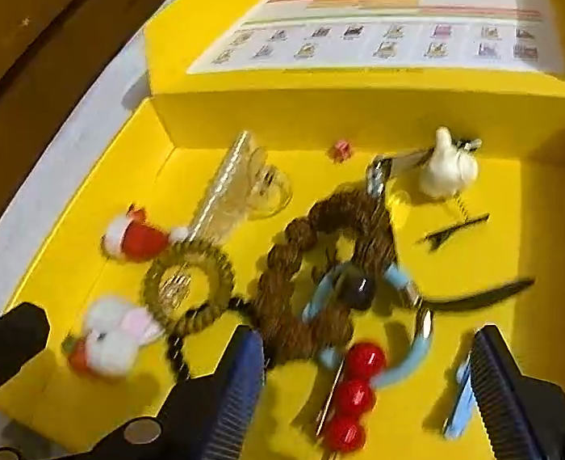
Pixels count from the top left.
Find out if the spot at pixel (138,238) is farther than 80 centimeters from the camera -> no
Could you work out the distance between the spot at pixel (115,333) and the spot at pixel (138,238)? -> Somewhere around 8.3 centimeters.
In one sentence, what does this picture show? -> It shows a gripper reaching over an open yellow box of assorted hair ties and clips.
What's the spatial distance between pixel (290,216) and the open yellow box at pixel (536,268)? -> Roughly 15.8 centimeters.
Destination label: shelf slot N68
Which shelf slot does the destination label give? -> The label gives shelf slot N68.
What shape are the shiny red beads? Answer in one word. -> Round
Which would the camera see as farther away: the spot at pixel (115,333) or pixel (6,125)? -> Pixel (6,125) is more distant.
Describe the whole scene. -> An open yellow box holds a loose assortment of hair accessories, including hair ties, clips and a pin with red beads. Dark gripper fingers reach in from the bottom of the view. A printed sheet with rows of small pictures is on the box's raised flap.
